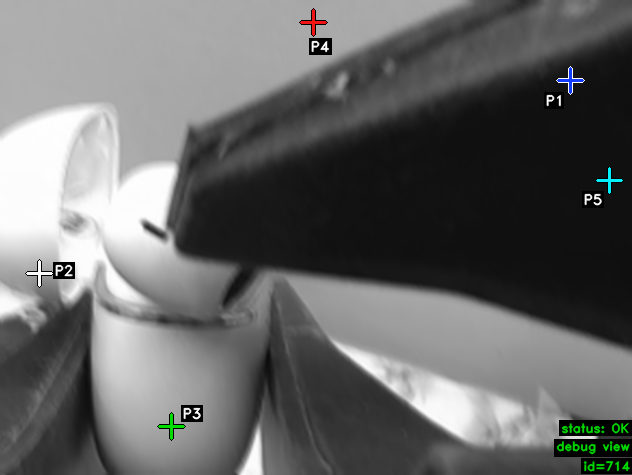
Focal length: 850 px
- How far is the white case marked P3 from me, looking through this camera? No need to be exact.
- 10 cm
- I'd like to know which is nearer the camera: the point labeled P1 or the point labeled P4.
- the point labeled P1
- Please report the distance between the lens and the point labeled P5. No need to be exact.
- 7 cm
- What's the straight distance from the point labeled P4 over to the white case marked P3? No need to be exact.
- 66 cm
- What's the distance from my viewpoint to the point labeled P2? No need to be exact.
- 11 cm
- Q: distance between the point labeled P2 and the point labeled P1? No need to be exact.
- 7 cm
